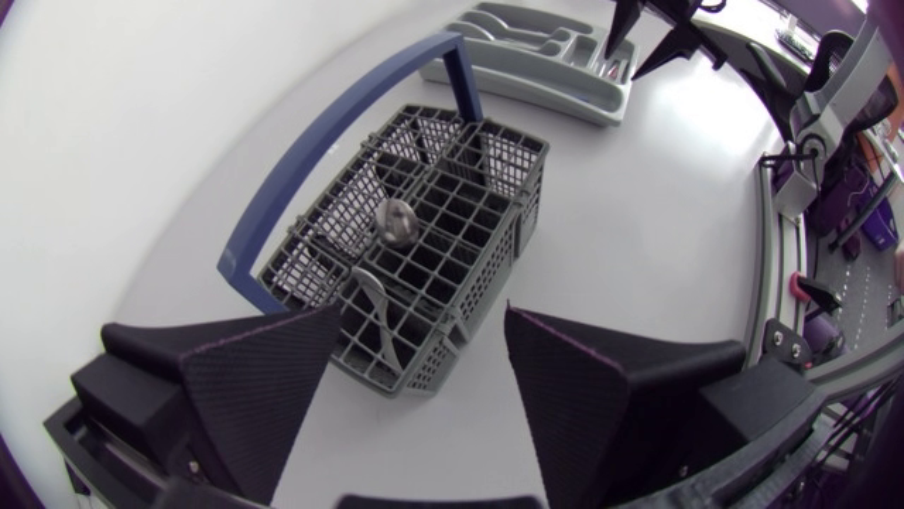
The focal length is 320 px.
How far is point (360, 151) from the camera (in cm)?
27.2
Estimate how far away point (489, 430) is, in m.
0.243
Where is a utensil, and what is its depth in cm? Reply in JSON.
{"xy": [397, 218], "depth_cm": 21.1}
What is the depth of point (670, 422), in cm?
3.5
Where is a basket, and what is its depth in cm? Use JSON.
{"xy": [447, 161], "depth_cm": 24.9}
